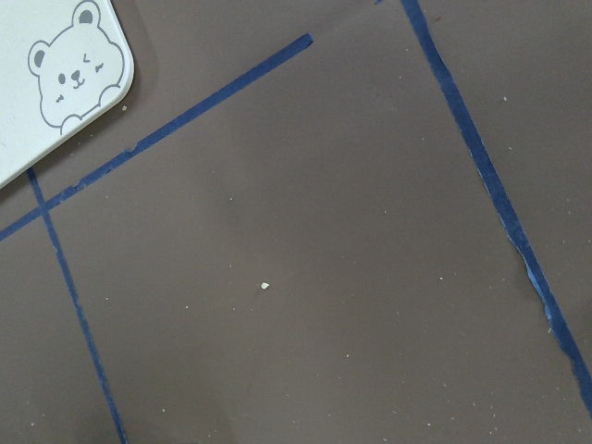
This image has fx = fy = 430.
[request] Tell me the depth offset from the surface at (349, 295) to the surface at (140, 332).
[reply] It's 3.0 inches deeper.
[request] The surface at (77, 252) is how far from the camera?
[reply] Somewhere near 16.8 inches.
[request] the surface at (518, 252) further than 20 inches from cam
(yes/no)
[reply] No.
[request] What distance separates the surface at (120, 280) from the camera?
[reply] Its depth is about 16.1 inches.
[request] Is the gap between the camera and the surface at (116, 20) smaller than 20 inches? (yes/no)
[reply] Yes.
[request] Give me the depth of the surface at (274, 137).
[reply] The depth is 13.5 inches.
